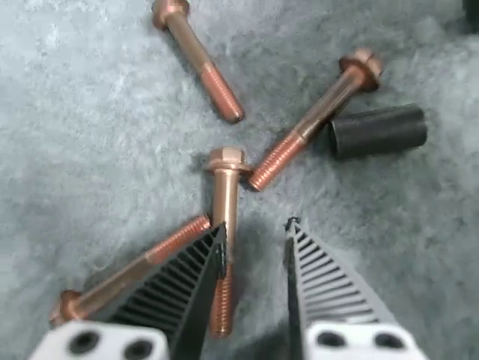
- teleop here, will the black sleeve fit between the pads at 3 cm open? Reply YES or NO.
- YES
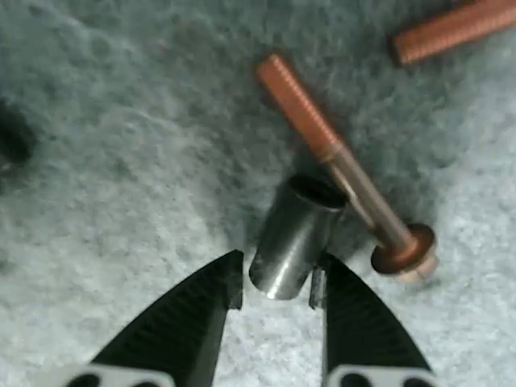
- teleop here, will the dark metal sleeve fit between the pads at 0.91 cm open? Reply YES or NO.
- NO
